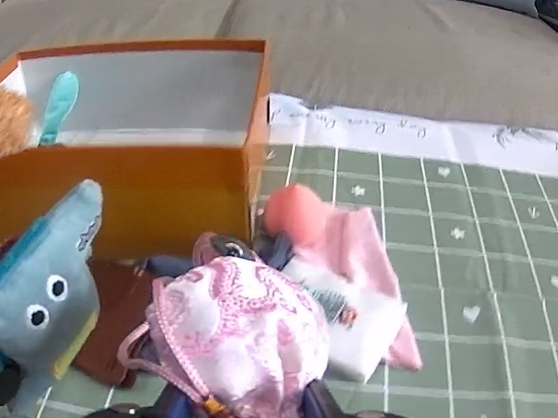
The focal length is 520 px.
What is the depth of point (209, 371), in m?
0.14
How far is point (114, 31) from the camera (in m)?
0.80
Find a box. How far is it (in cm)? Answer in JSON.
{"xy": [168, 123], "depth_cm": 55.7}
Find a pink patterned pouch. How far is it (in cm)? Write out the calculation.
Pixel: (236, 333)
Edges: (195, 415), (309, 296)
Span in pixels = √((309 − 195)² + (415 − 296)²) = 165 px
Real span ≈ 5.0 cm
Depth = focal length × real span / span in pixels = 520 × 5.0 / 165 = 15.8 cm
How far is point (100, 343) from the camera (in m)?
0.34
